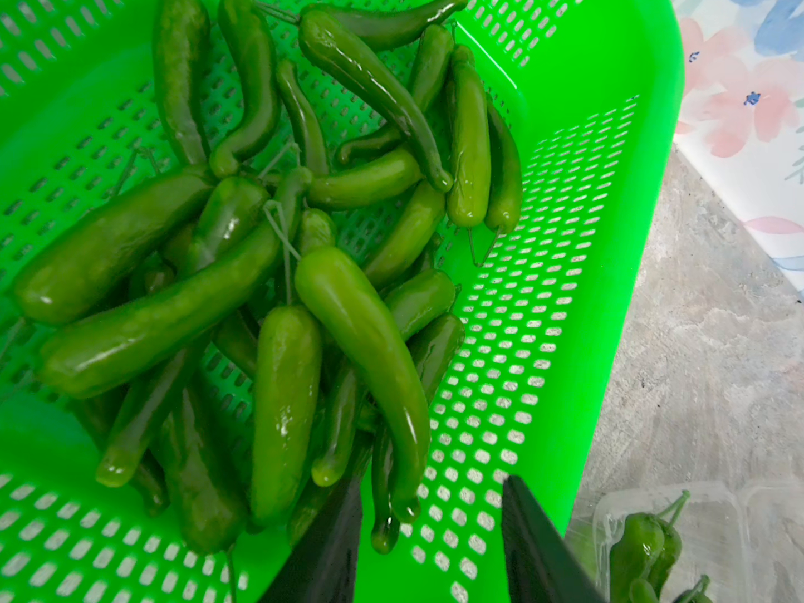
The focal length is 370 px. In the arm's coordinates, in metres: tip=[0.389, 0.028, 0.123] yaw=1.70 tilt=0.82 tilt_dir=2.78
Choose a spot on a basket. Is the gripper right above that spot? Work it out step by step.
Basket: at (600, 226)
Where the gripper would land: (356, 443)
Gap right in the picture ≈ 0.095 m
Gap up in the picture ≈ 0.087 m
Picture right, in the arm's axes = (cos(yaw), sin(yaw)) = (cos(1.70), sin(1.70)) = (-0.129, 0.992)
Picture up, in the arm's axes = (-sin(yaw), cos(yaw)) = (-0.992, -0.129)
Move = gap right · picture right + gap up · picture up = 0.095 · (-0.129, 0.992) + 0.087 · (-0.992, -0.129) = (-0.099, 0.083) m
Target = tip + move = (0.389, 0.028) + (-0.099, 0.083) = (0.290, 0.111) m
Length of the move = √((-0.099)² + 0.083²) = 0.129 m
Lined up (within 0.02 m)? 0.129 ≥ 0.02, so no
